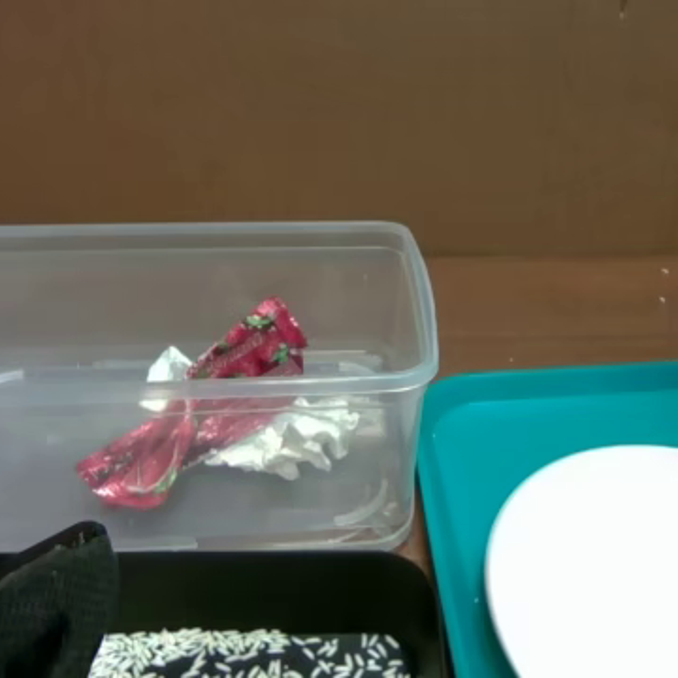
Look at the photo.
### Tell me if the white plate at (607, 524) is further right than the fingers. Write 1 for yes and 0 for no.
1

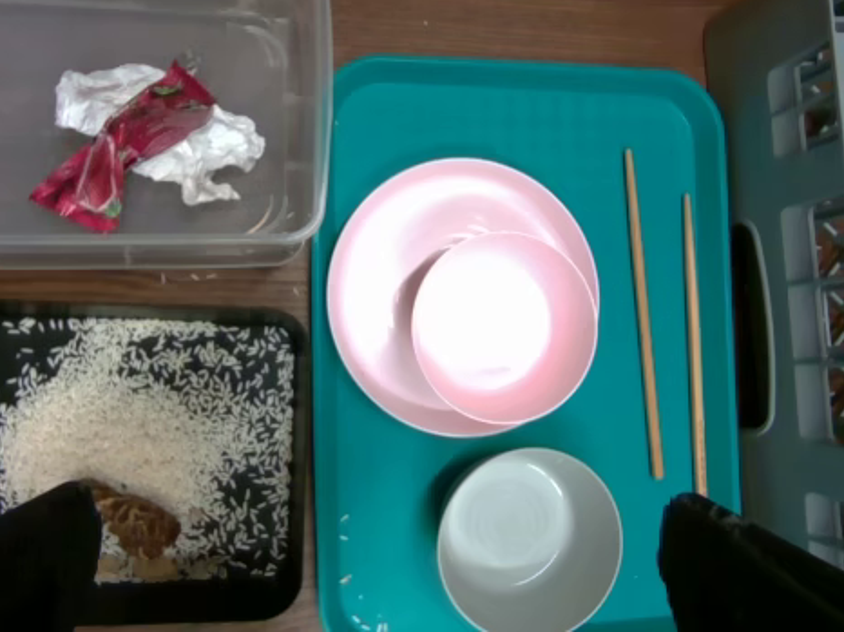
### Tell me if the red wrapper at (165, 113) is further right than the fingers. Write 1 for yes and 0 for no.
0

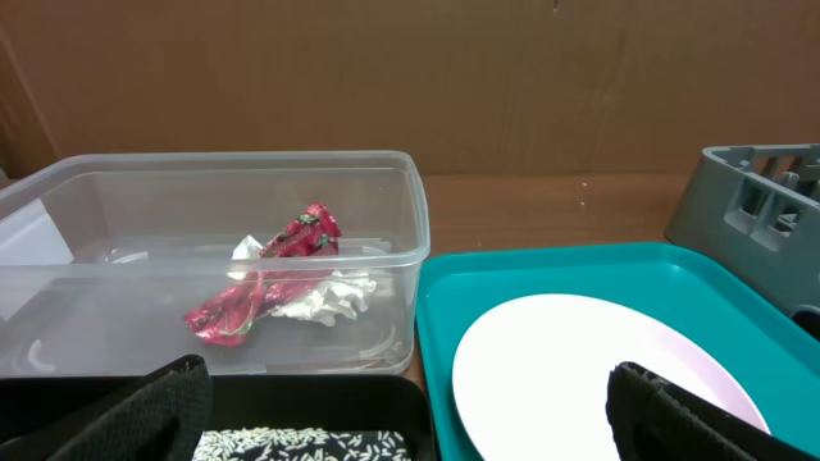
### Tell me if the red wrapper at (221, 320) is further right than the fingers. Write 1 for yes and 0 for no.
0

